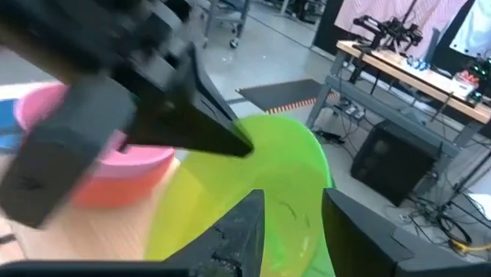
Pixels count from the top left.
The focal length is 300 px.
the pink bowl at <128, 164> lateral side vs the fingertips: left
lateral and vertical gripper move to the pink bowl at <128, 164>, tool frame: left: 14 cm, down: 5 cm
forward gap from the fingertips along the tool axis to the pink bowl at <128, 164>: 16 cm
